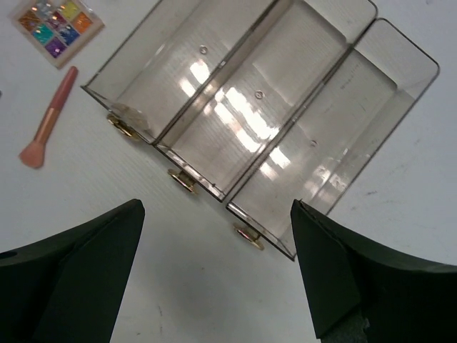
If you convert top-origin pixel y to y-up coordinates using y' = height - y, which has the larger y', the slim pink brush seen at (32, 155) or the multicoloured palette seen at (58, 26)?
the multicoloured palette
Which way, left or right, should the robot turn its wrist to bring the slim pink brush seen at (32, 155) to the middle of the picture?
left
